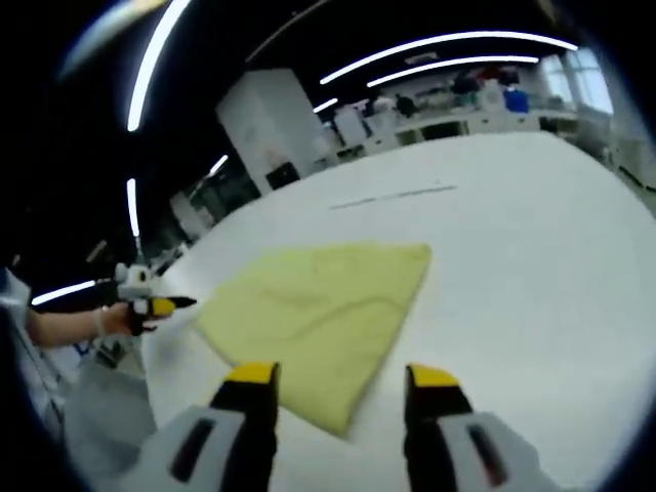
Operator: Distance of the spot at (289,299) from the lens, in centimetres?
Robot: about 27.0 centimetres
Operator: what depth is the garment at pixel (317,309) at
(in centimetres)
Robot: about 23.0 centimetres
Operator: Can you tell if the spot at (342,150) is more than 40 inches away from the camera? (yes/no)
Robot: yes
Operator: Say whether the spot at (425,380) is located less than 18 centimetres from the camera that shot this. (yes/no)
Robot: yes
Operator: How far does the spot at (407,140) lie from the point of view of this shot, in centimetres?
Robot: about 219.6 centimetres
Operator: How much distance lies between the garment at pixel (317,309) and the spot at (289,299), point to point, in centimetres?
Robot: about 5.6 centimetres
